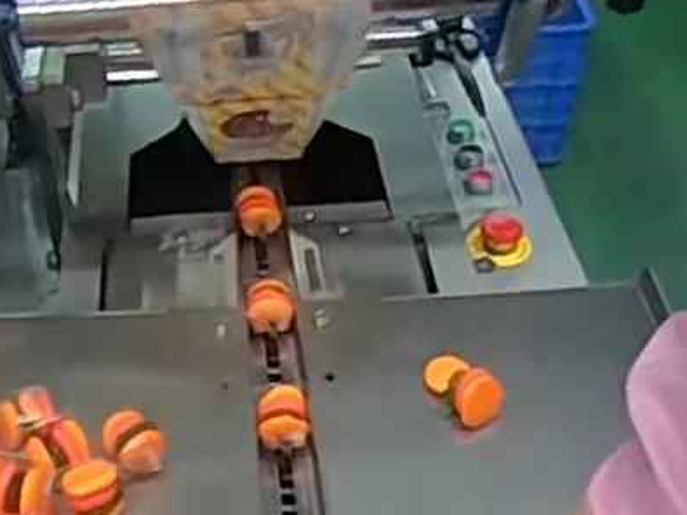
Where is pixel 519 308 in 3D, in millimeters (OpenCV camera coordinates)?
(115, 34, 737)

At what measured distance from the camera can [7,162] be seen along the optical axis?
110.3 cm

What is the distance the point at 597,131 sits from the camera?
2.124 metres

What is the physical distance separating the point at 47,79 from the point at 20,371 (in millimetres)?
248

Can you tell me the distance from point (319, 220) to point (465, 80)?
506mm

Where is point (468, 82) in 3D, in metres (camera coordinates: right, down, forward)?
(0.141, -0.199, 1.276)

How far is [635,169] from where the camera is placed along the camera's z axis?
2.138 meters

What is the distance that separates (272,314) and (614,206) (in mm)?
1483

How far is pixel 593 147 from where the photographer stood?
2113 millimetres

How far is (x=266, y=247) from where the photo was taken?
0.814 meters

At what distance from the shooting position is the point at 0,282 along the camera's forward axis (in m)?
0.983

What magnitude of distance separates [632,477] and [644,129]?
1.820 m

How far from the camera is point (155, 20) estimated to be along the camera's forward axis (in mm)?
673

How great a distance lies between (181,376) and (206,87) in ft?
0.906

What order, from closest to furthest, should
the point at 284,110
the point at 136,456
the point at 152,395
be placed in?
the point at 136,456 < the point at 284,110 < the point at 152,395

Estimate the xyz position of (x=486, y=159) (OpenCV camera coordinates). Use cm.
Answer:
(14.3, -9.9, 113.0)

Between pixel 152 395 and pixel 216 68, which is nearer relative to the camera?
pixel 216 68

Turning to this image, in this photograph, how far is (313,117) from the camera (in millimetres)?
782

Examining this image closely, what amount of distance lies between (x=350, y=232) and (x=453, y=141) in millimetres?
357

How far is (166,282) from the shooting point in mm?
826

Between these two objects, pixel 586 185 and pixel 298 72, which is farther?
pixel 586 185

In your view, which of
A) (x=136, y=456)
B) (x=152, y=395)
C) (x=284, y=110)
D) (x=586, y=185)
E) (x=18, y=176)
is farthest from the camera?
(x=586, y=185)
